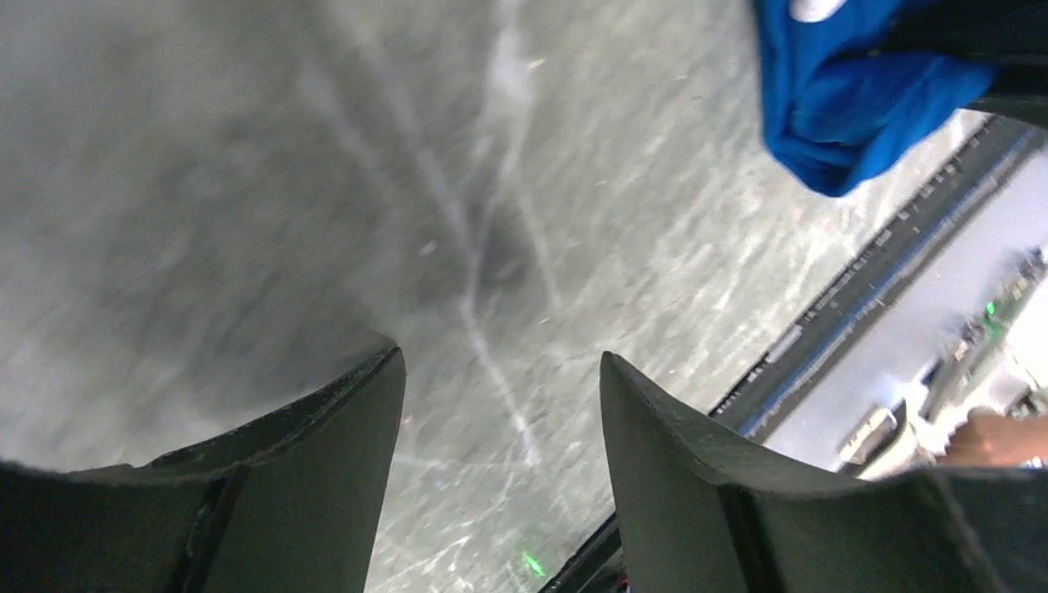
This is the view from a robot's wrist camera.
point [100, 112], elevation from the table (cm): 0
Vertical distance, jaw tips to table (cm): 2
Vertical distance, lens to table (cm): 11
